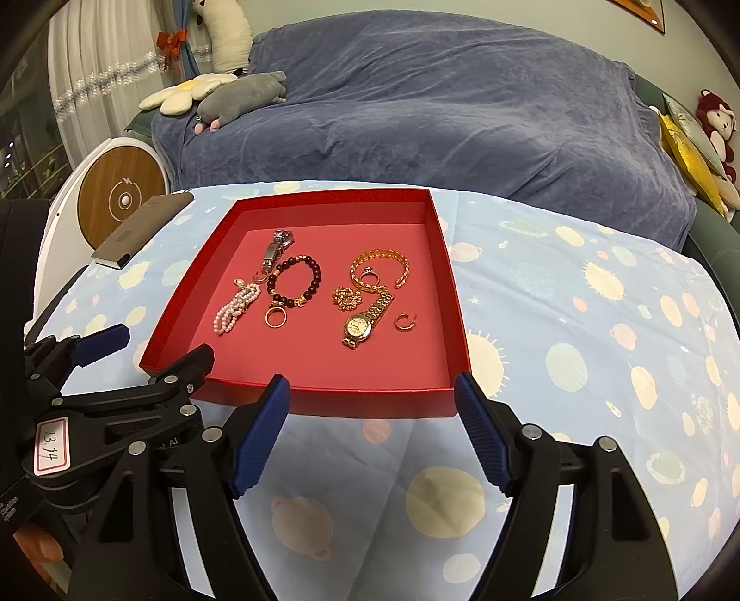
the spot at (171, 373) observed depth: 0.112 m
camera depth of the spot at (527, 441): 0.068 m
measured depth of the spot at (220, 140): 0.845 m
